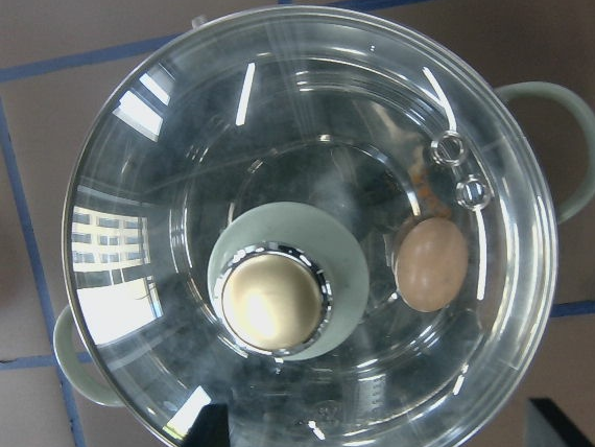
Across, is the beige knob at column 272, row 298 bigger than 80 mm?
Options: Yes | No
No
